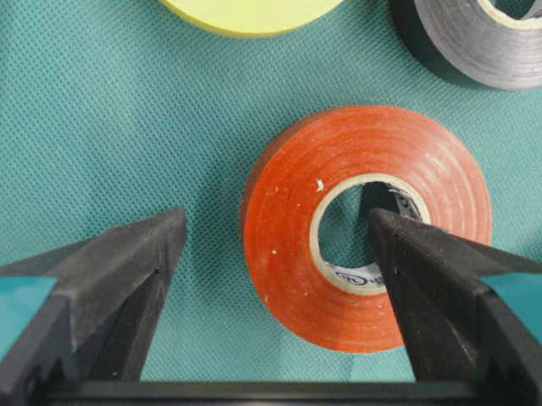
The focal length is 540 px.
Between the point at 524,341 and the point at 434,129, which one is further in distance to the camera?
the point at 434,129

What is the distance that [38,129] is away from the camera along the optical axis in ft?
0.513

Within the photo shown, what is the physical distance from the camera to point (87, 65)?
0.509ft

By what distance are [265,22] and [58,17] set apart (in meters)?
0.059

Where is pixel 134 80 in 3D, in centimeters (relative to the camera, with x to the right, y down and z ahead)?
(-3.7, -3.5, 15.8)

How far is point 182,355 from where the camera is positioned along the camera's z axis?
0.175 meters

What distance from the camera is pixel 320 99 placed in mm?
167

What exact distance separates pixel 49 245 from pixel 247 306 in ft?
0.211

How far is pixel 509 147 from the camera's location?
0.178m

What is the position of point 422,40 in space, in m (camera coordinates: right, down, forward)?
(0.046, -0.046, 0.155)

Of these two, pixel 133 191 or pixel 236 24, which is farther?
pixel 133 191

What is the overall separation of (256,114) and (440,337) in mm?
82

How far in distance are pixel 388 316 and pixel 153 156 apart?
0.085m

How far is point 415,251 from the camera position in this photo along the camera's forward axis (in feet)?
0.420

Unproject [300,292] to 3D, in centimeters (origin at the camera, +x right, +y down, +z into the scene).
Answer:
(1.1, 2.7, 15.8)

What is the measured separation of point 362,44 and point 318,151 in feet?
0.131

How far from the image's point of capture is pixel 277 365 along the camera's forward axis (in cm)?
18.0

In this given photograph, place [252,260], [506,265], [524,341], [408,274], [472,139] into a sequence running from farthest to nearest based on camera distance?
[472,139], [252,260], [408,274], [506,265], [524,341]

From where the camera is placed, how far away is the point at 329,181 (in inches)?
6.03

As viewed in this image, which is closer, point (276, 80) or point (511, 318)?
point (511, 318)

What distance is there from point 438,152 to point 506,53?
3.4 centimetres

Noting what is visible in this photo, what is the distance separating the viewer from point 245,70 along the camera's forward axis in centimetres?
16.2

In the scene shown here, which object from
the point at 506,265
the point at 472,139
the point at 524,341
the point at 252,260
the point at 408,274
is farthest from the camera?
the point at 472,139
